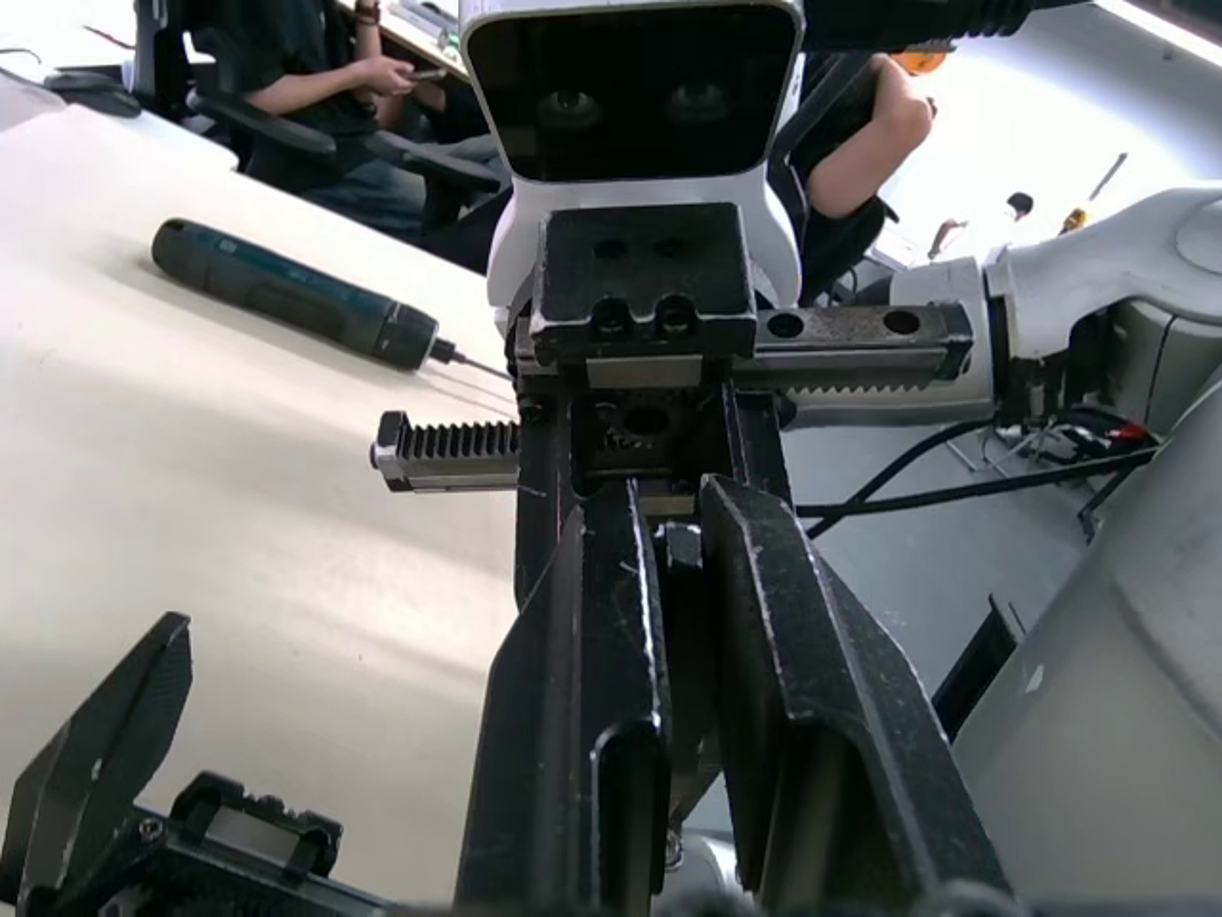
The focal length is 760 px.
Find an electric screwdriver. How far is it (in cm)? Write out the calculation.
Position in the image: (289, 287)
Endpoints: (320, 334), (340, 281)
Span in pixels = sqrt((340 - 320)^2 + (334 - 281)^2) = 57 px
Actual span: about 3.5 cm
Distance from the camera = focal length * actual span / span in pixels = 760 * 3.5 / 57 = 46.7 cm
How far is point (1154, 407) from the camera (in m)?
0.255
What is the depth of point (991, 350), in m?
0.278
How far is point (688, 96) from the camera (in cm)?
11.1
